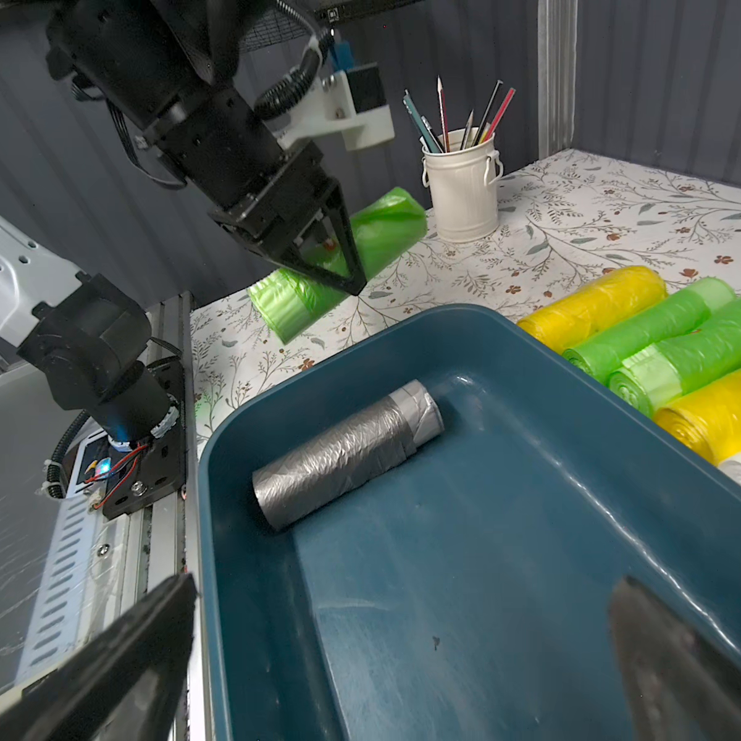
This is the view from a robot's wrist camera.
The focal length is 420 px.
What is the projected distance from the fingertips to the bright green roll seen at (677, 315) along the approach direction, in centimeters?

25.6 centimeters forward.

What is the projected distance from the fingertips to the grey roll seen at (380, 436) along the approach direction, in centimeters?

19.5 centimeters forward.

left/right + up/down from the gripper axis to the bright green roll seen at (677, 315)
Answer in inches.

Go 8.6 inches to the right and 1.1 inches down.

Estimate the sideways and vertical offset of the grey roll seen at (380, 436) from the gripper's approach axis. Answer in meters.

To center the grey roll seen at (380, 436) on the tool axis, the gripper moves 0.021 meters to the left and 0.097 meters down.

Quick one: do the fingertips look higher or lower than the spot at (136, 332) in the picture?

In the picture, the fingertips appear lower than the spot at (136, 332).

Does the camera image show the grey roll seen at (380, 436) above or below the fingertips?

The grey roll seen at (380, 436) appears above the fingertips in the camera image.

